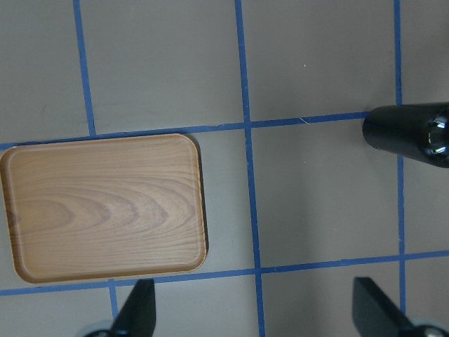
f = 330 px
(1) If the camera were level and pointing due north, would the tray seen at (106, 208) be toward the east or west?
Solution: west
(2) Does moving the tray seen at (106, 208) to the image centre require decreasing its x-coordinate?
Solution: no
(3) From the wrist camera's view, if the gripper slides left, is it moving away from or toward the bottle seen at (412, 131)?
Solution: away from
